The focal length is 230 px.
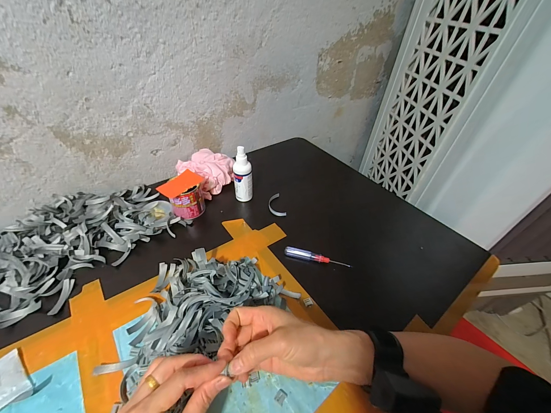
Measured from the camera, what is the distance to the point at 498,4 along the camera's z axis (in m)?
0.439

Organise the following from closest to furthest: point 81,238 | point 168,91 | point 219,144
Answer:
point 81,238
point 168,91
point 219,144

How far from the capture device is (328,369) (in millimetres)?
257

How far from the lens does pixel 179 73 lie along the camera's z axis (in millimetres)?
474

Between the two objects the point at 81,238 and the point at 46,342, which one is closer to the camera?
the point at 46,342

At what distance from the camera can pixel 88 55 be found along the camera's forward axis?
38.1 centimetres

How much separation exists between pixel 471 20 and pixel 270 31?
427 mm

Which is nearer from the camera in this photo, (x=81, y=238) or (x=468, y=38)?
(x=81, y=238)

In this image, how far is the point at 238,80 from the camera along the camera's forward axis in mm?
556

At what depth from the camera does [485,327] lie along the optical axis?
42.31 inches

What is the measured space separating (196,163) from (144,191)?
140mm

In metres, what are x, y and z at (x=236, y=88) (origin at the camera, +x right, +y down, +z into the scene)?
(-0.095, -0.288, 0.566)

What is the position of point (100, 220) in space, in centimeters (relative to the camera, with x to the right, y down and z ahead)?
(-32.9, 2.5, 43.7)

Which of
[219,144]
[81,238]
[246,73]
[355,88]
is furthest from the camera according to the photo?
[355,88]

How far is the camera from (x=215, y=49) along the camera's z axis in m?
0.489

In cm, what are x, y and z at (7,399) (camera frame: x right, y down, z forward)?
(-30.7, 22.1, 26.6)

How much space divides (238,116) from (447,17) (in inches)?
21.66

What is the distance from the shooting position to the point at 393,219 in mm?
598

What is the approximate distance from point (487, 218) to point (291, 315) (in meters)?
0.572

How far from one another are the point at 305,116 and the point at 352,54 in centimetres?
23.1

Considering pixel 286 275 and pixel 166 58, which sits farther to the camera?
pixel 166 58

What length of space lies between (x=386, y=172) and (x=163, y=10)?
29.81 inches

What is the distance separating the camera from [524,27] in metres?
0.399
